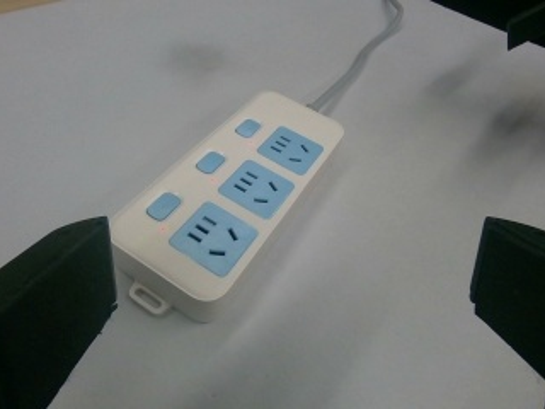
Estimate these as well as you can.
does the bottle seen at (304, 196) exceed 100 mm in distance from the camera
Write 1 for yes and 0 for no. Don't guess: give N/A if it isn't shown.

N/A

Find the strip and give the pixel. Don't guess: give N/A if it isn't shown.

(239, 205)

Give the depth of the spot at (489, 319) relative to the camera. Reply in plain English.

Depth: 84 mm.

